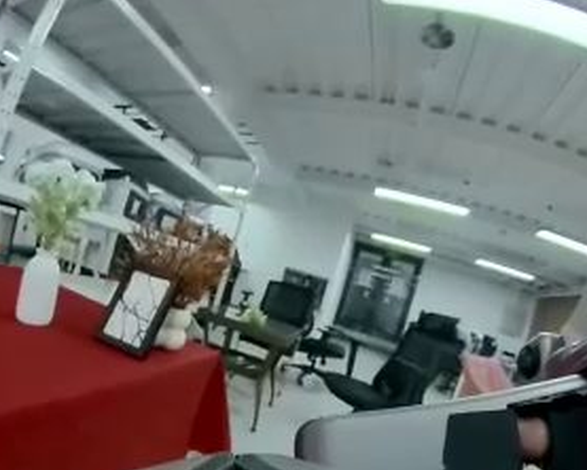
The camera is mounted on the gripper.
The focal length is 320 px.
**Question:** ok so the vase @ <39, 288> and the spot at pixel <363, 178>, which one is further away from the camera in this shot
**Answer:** the spot at pixel <363, 178>

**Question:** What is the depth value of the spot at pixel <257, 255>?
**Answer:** 4.54 metres

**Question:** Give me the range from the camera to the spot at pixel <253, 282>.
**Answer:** 4.47 metres

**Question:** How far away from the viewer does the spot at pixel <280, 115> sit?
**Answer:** 3.66 metres

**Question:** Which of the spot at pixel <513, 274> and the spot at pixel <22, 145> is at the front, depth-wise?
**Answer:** the spot at pixel <22, 145>

